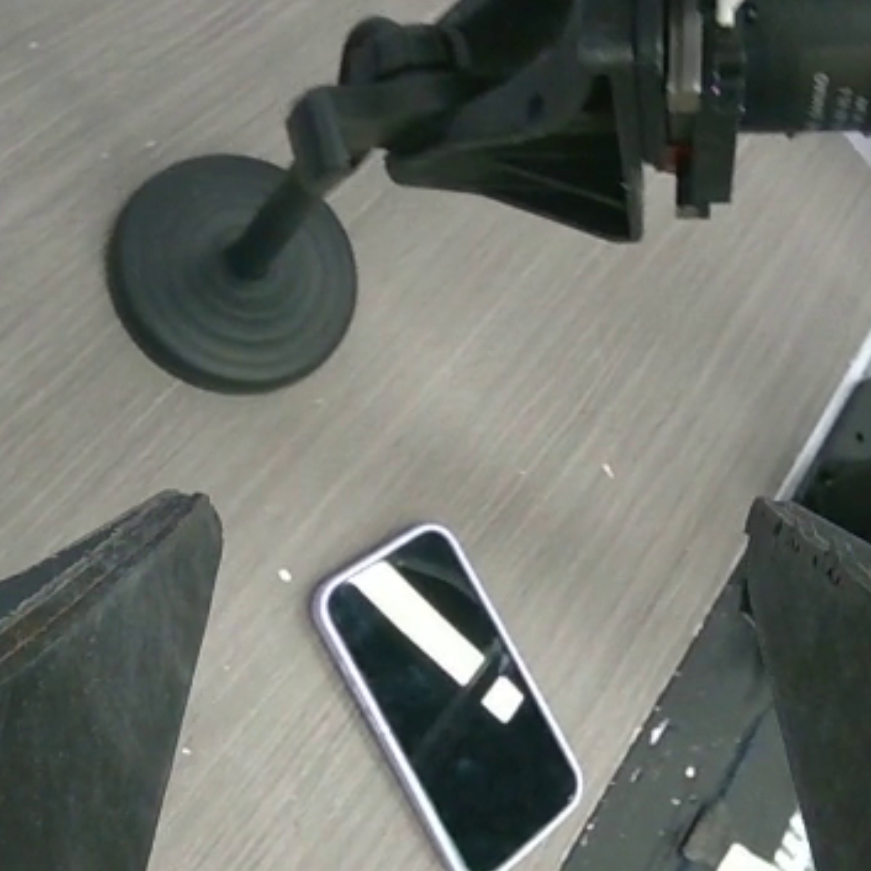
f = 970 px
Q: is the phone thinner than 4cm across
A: no
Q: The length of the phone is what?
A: approximately 14.9cm
